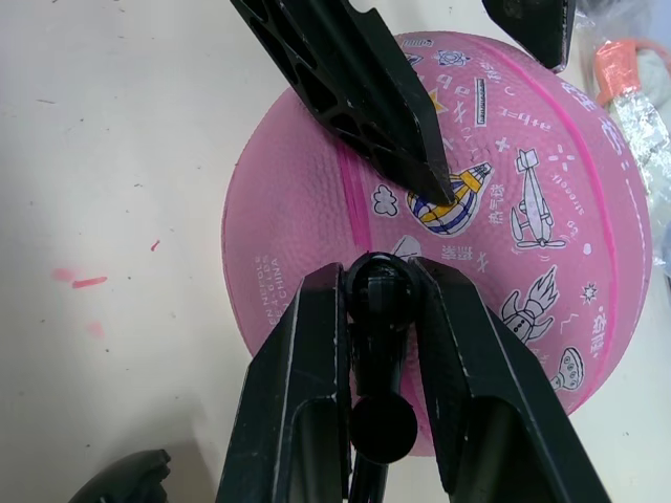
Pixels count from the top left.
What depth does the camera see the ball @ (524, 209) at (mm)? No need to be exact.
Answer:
111 mm
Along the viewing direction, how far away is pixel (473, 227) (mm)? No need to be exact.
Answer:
111 mm
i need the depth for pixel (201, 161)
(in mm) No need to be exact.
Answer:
238 mm
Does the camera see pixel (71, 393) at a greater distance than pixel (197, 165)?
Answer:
no
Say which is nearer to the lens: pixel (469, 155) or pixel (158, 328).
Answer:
pixel (469, 155)
